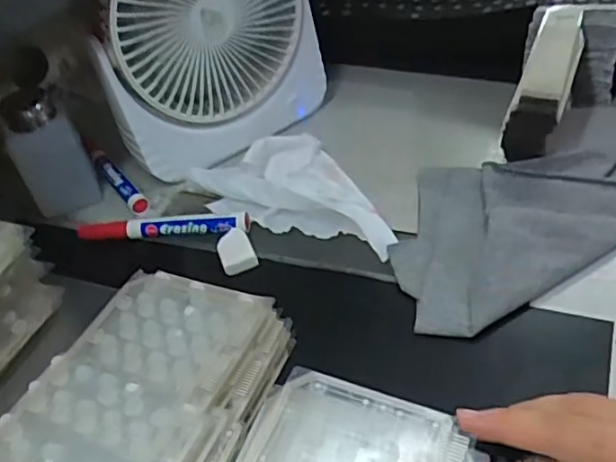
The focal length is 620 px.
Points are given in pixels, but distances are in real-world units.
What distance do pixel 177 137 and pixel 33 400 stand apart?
0.838ft

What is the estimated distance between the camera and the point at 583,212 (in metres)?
0.443

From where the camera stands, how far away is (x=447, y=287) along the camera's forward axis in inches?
16.29

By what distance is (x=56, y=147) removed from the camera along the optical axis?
0.525 metres

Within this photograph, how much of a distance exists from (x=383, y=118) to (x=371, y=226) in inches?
6.90

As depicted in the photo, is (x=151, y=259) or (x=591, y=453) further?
(x=151, y=259)

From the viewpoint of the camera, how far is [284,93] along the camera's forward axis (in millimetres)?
581

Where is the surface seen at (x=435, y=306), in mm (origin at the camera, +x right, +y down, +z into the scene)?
(83, 49, 405)

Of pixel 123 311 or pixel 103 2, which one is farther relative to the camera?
pixel 103 2

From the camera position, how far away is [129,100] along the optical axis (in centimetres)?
50.5

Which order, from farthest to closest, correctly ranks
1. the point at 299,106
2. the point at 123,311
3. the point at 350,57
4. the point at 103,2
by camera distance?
the point at 350,57 > the point at 299,106 > the point at 103,2 > the point at 123,311

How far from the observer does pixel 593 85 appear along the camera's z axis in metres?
0.556

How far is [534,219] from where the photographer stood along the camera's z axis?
1.408 feet

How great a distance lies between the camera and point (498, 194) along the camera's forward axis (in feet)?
1.559

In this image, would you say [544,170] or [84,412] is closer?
[84,412]

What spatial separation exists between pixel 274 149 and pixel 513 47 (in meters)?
0.241

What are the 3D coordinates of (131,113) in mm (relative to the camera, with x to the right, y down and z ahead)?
(-144, -96, 511)

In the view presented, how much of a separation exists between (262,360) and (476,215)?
0.195m

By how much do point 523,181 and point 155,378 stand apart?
306 millimetres

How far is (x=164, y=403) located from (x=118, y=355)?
5.2 cm

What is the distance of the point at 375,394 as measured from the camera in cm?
33.5

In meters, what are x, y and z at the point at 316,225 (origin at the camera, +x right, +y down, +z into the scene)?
(0.006, -0.005, 0.485)

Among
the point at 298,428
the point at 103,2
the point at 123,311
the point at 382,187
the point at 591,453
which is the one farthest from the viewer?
the point at 382,187
